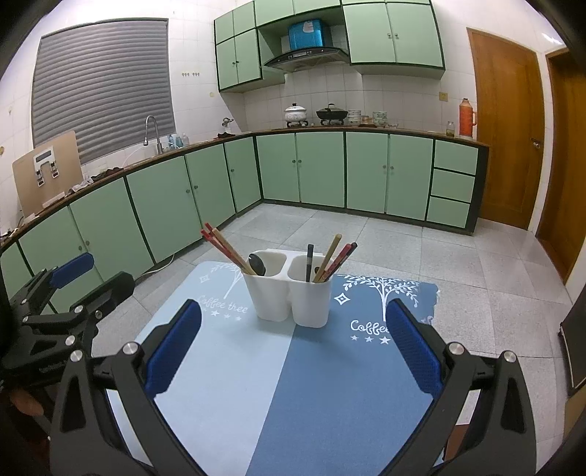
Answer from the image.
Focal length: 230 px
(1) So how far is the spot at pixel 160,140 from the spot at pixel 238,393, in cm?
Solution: The distance separating the spot at pixel 160,140 and the spot at pixel 238,393 is roughly 217.4 cm.
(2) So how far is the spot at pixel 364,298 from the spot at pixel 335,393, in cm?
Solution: The distance separating the spot at pixel 364,298 and the spot at pixel 335,393 is roughly 21.9 cm.
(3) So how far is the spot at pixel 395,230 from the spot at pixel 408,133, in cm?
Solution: The distance separating the spot at pixel 395,230 and the spot at pixel 408,133 is roughly 78.2 cm.
